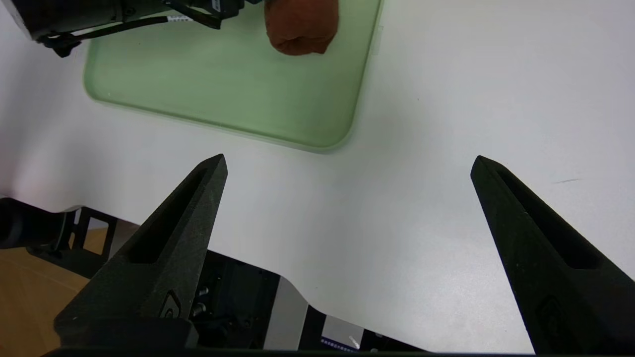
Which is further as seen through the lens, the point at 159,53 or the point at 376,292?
the point at 159,53

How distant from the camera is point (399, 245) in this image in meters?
0.321

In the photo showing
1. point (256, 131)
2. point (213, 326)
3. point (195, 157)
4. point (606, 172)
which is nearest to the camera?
point (606, 172)

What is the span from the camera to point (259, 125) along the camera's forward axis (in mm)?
368

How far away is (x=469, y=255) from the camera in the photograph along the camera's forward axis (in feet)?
0.994

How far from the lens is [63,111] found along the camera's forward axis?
18.11 inches

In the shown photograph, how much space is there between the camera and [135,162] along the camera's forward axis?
0.419 metres

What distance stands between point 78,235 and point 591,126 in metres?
0.773

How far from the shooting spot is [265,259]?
36.1 cm

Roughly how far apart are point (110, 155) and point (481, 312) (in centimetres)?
47.9

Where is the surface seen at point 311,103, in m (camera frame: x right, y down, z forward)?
(-0.009, -0.084, 0.352)

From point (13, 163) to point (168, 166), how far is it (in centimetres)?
28.5

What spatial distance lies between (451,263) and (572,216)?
0.363ft

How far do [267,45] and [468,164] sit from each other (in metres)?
0.254

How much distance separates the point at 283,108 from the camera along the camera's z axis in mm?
361

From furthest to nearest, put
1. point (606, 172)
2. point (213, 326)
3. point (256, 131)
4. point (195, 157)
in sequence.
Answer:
point (213, 326) → point (195, 157) → point (256, 131) → point (606, 172)

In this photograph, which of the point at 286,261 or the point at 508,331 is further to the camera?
the point at 286,261

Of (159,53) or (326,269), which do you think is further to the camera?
(159,53)

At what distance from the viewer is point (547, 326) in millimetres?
71

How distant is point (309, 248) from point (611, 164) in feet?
0.939

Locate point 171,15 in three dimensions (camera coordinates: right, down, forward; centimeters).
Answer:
(-11.9, -13.2, 25.6)

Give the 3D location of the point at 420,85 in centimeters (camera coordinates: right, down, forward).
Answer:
(10.1, -9.6, 32.3)

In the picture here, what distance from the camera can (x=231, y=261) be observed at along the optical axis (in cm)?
50.3
